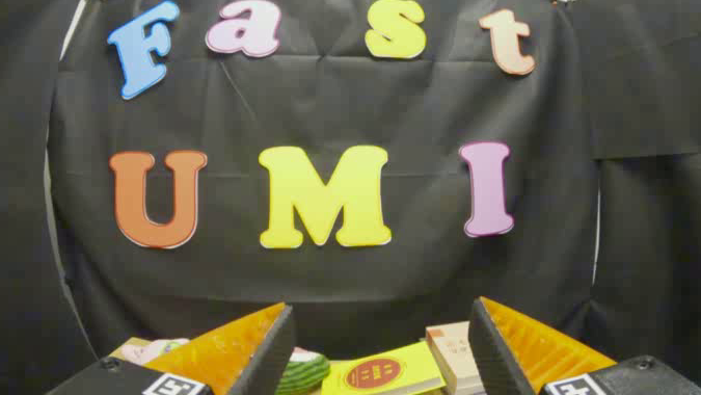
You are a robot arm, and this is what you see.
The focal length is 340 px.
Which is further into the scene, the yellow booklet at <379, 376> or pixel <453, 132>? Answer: Depth comparison of the yellow booklet at <379, 376> and pixel <453, 132>: the farther is pixel <453, 132>.
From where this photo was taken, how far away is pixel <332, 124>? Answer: From the viewpoint of this photo, pixel <332, 124> is 919 mm away.
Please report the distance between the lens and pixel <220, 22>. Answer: Pixel <220, 22> has a depth from the camera of 871 mm.
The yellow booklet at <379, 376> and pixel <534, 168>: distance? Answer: distance from the yellow booklet at <379, 376> to pixel <534, 168> is roughly 856 mm
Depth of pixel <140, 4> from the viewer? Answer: Looking through the camera, pixel <140, 4> is about 823 mm away.
